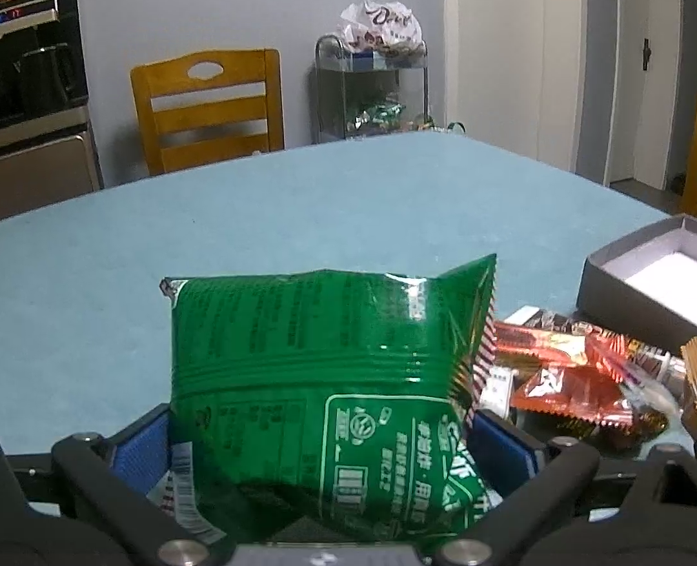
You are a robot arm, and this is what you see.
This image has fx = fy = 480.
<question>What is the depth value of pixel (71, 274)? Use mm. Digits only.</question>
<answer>360</answer>
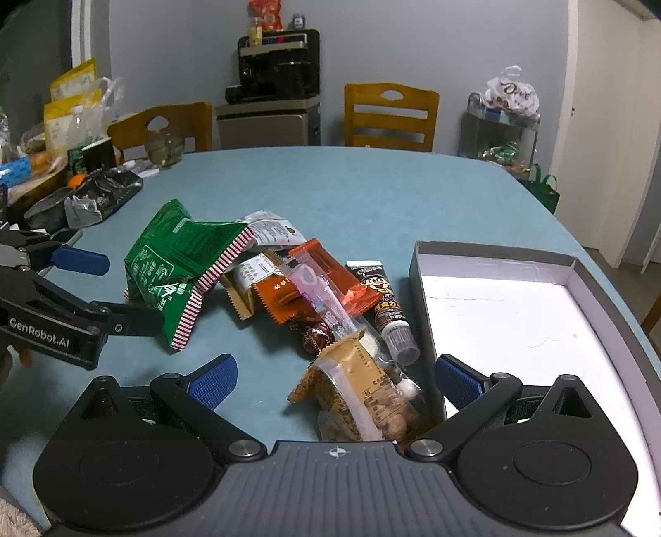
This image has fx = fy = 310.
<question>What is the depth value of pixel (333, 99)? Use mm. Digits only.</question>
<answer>1359</answer>
